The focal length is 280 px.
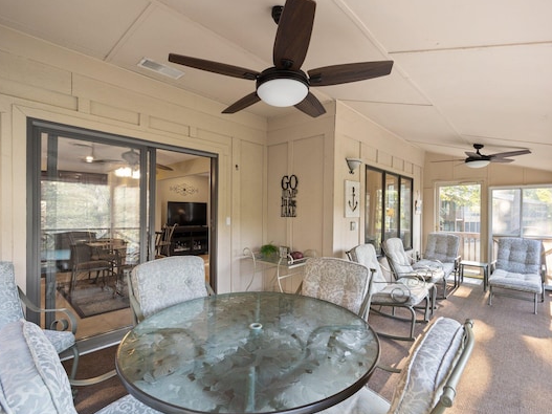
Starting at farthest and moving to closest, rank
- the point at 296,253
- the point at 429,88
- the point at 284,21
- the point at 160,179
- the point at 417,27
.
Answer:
the point at 160,179 → the point at 296,253 → the point at 429,88 → the point at 417,27 → the point at 284,21

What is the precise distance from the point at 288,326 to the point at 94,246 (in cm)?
249

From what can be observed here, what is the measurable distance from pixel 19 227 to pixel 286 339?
2589mm

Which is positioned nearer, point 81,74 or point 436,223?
point 81,74

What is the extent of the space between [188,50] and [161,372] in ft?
8.54

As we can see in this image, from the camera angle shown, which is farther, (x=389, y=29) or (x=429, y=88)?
(x=429, y=88)

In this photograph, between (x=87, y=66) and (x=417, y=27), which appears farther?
(x=87, y=66)

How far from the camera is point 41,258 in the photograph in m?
2.72

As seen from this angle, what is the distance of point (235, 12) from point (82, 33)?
142 cm

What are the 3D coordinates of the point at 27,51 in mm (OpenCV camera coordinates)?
(-2167, -1355, 2555)

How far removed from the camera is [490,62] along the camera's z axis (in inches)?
76.7

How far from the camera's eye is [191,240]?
8664 millimetres

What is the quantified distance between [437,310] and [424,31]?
3.74 meters

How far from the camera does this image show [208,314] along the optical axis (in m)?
1.91

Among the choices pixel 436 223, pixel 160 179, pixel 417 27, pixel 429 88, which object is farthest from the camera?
pixel 160 179

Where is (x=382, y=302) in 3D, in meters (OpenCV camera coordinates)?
(1.32, 1.17, 3.36)

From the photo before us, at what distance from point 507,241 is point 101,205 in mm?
6469

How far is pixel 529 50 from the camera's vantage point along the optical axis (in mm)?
1715

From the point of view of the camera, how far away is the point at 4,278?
7.34ft

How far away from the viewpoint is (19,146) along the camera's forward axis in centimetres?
254

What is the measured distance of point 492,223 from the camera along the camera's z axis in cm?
559

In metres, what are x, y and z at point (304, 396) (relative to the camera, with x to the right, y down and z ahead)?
(0.11, 0.75, 1.08)

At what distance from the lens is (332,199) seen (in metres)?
3.68
